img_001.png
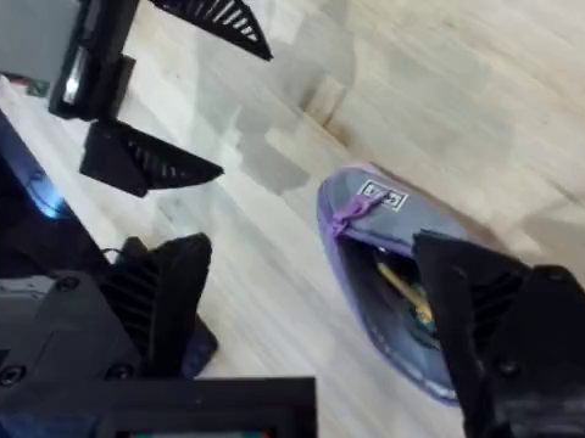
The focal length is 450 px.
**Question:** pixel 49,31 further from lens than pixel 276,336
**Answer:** no

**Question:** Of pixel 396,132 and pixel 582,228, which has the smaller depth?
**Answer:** It looks like pixel 582,228 is nearer.

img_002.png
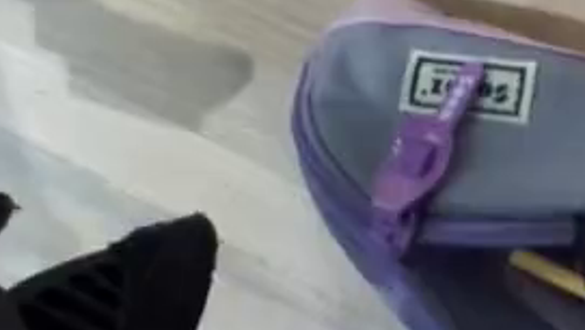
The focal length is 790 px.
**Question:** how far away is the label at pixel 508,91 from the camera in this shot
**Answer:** Its depth is about 228 mm.

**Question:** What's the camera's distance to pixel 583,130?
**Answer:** Roughly 217 mm.

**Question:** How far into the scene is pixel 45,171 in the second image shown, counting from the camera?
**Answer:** Looks like 402 mm.

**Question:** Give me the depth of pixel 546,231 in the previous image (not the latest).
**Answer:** It's 355 mm away.

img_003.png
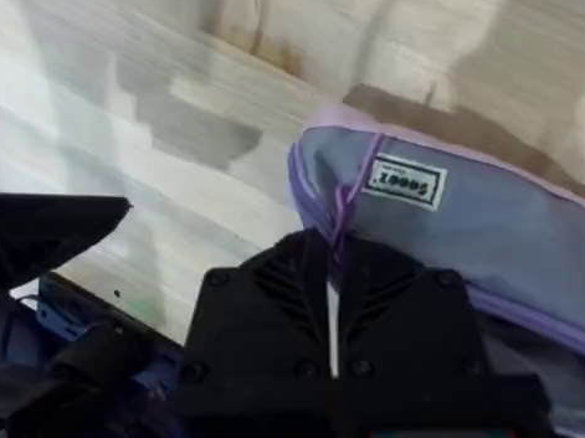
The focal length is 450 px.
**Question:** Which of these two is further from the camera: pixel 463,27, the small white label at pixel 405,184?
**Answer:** It's pixel 463,27.

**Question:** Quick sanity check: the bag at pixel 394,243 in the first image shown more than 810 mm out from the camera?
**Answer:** no

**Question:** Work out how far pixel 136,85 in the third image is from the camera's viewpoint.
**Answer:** Depth: 349 mm.

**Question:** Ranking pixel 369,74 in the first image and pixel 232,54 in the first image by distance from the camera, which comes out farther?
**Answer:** The farther one is pixel 232,54 in the first image.

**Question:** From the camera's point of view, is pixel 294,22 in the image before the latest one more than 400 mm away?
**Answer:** no

